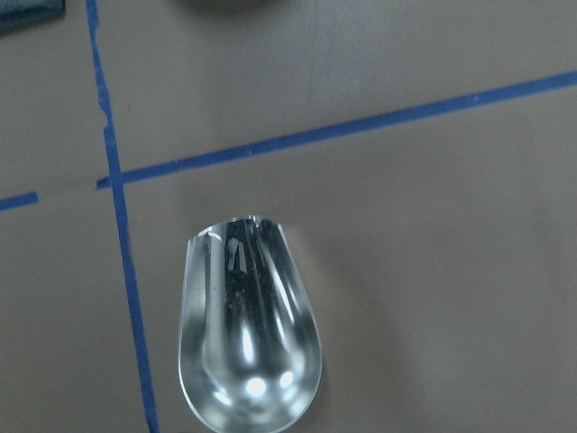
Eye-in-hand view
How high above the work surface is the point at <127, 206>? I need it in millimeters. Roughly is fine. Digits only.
0
